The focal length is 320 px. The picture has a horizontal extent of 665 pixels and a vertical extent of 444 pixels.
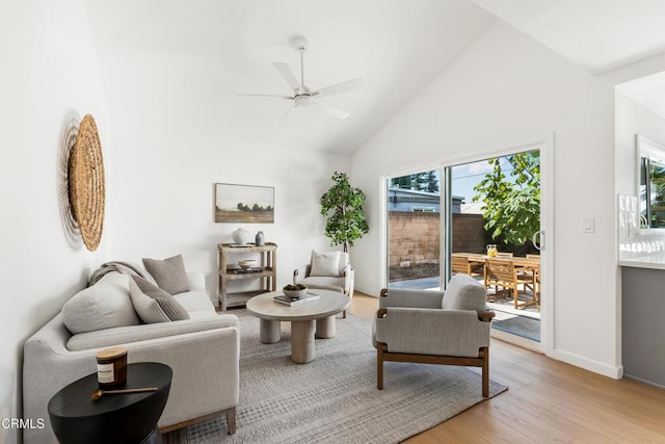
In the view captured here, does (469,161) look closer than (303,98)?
No

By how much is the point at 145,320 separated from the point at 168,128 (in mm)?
3163

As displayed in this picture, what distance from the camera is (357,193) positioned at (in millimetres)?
5207

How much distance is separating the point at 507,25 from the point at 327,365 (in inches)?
144

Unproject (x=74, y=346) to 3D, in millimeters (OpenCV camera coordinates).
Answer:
(-1229, 594, 1521)

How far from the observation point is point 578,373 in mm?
2570

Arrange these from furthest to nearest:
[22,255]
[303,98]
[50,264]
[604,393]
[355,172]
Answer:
1. [355,172]
2. [303,98]
3. [604,393]
4. [50,264]
5. [22,255]

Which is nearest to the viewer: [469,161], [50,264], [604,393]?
[50,264]

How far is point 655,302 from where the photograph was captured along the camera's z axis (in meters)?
2.39

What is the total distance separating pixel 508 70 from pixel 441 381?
2.99 metres

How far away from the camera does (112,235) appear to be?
13.2 ft

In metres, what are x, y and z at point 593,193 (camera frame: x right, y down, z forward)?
(2.14, -0.23, 2.62)

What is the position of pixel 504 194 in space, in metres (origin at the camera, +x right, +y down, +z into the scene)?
(1.84, -0.29, 3.43)

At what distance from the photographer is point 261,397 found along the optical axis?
87.0 inches

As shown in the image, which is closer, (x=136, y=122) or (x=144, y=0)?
(x=144, y=0)

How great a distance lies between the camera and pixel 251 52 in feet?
10.8

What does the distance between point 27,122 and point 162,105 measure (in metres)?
2.55

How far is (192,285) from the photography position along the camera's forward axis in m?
3.60

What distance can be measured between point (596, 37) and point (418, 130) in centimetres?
224

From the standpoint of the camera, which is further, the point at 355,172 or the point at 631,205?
the point at 355,172

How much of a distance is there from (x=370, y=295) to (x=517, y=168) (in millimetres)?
2960

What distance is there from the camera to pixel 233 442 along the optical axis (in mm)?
1765

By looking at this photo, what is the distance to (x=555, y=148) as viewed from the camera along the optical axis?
9.36 feet
